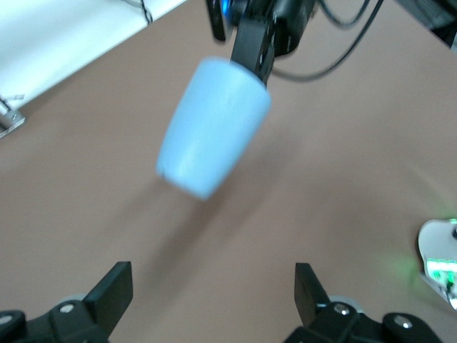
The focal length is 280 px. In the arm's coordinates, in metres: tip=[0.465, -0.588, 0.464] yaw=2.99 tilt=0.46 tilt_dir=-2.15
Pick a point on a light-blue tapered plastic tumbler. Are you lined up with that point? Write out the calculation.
Light-blue tapered plastic tumbler: at (223, 108)
Going straight down, the gripper lands at: (184, 272)
Error right in the image ~ 0.020 m
Error up in the image ~ 0.165 m
Image right, in the arm's axes = (cos(yaw), sin(yaw)) = (cos(2.99), sin(2.99)) = (-0.989, 0.151)
Image up, in the arm's axes = (-sin(yaw), cos(yaw)) = (-0.151, -0.989)
Move = error right * image right + error up * image up = 0.020 * (-0.989, 0.151) + 0.165 * (-0.151, -0.989) = (-0.045, -0.160) m
New position = tip + move = (0.465, -0.588) + (-0.045, -0.160) = (0.420, -0.748) m
Distance to move = sqrt((-0.045)**2 + (-0.160)**2) = 0.166 m
Lined up (within 0.02 m)? 0.166 >= 0.02, so no
